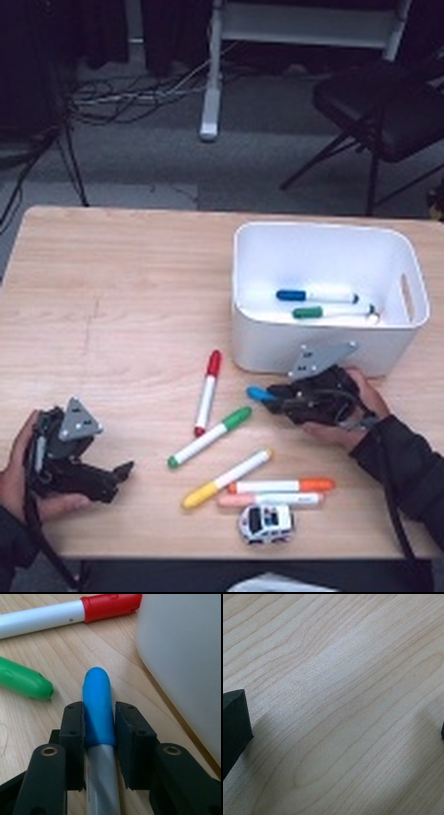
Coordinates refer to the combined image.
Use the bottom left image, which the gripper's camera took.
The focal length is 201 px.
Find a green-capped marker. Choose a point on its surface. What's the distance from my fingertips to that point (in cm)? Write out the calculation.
Where the fingertips would meet: pixel (98, 716), depth ≈ 11.2 cm
Green-capped marker: pixel (12, 676), depth ≈ 11.0 cm
Forward = object depth − fingertip depth = 11.0 − 11.2 = -0.2 cm
Right of the fingertips ≈ -4.7 cm
Down from the fingertips ≈ -2.2 cm
Total distance = √(forward² + right² + down²) = √((-0.2)² + (-4.7)² + (-2.2)²) = 5.2 cm
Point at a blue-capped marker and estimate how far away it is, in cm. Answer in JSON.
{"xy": [98, 715], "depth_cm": 9.1}
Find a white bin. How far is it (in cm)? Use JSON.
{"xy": [219, 672], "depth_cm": 7.5}
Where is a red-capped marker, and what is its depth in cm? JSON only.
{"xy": [44, 617], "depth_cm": 13.6}
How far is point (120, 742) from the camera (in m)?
0.085
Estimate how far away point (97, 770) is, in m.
0.080
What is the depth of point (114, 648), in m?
0.141
